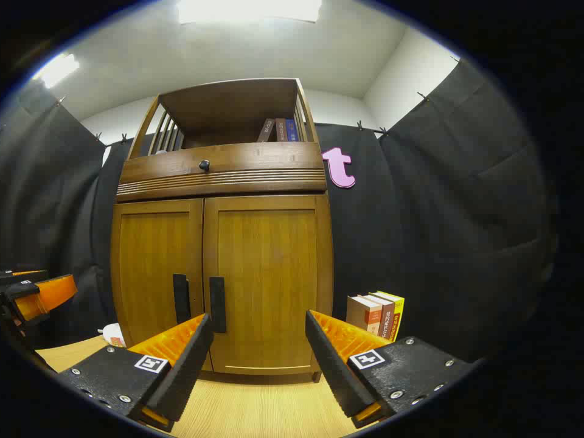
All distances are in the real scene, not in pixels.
Input: How far is it from pixel x=302, y=120 over to pixel x=325, y=218? A rough figure will do. Tell me briefly.
Output: Approximately 44 cm.
Input: is pixel x=302, y=120 more distant from the lens than pixel x=149, y=172
Output: yes
Input: Looking at this photo, is pixel x=282, y=128 or pixel x=325, y=218 farther from where the picture was taken? Tell me briefly.
Output: pixel x=282, y=128
Input: How far away from the viewer does pixel x=215, y=353 sit? A rough figure will do. Tell me briefly.
Output: Estimated at 34 cm.
